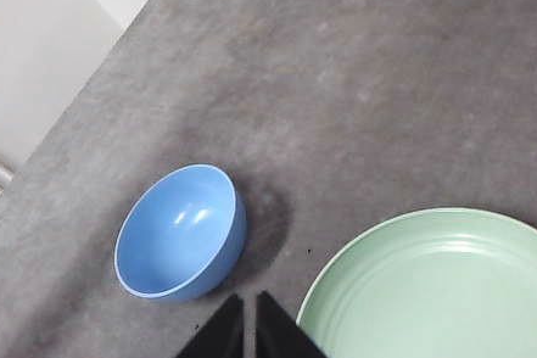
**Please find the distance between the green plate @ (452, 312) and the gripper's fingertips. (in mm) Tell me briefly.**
290 mm away.

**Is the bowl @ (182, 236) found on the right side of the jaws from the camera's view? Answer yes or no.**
no

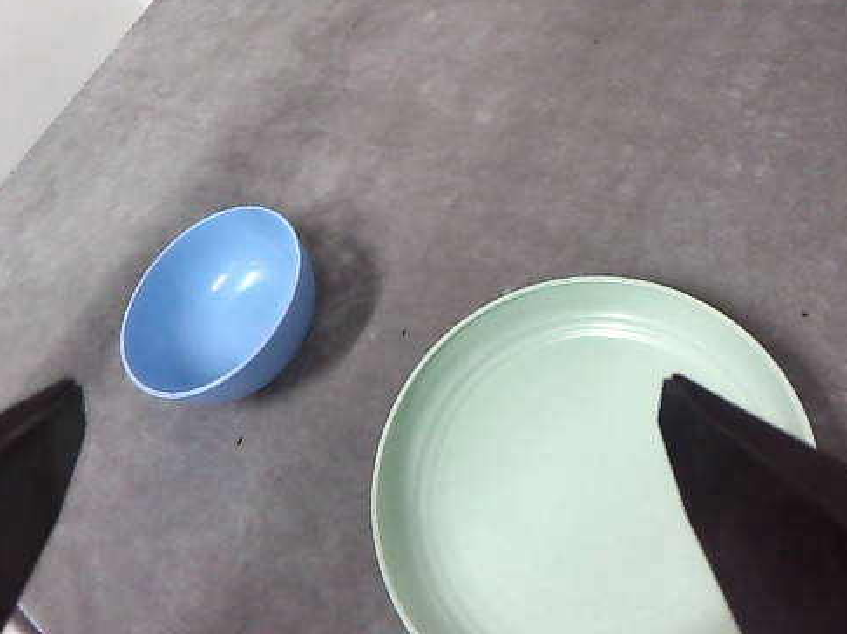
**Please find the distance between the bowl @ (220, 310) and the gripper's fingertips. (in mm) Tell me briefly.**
431 mm away.

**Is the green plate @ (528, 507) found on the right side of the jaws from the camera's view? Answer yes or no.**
yes

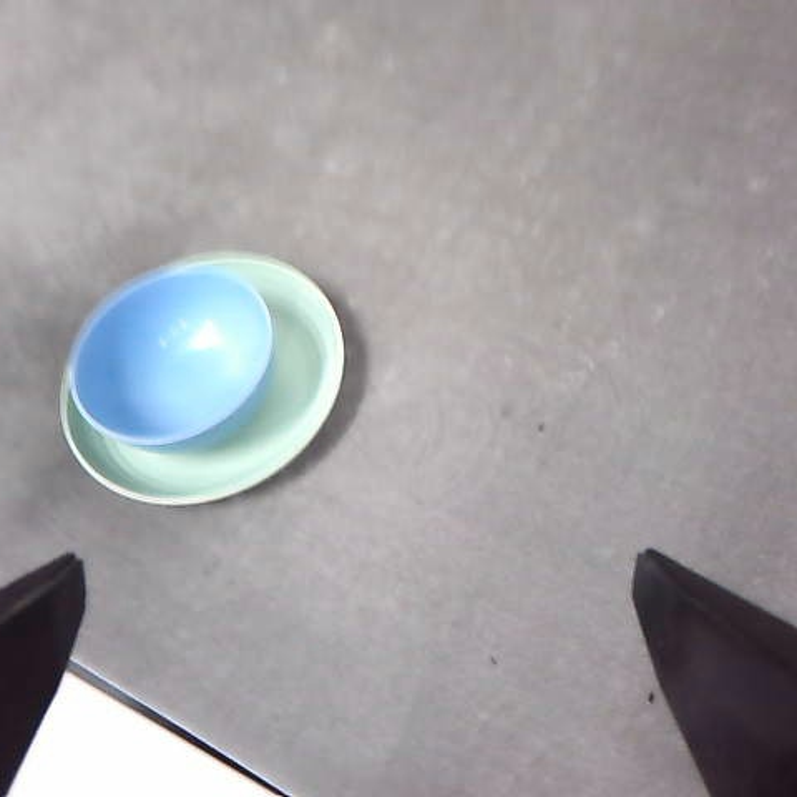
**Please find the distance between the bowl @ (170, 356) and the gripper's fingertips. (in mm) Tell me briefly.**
439 mm away.

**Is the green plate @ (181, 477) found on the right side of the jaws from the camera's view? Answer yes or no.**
no

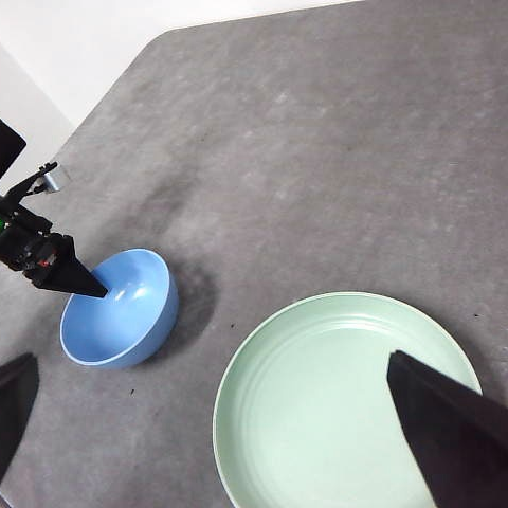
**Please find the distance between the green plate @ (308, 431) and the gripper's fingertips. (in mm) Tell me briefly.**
282 mm away.

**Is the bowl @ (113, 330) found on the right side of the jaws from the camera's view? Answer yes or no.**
no

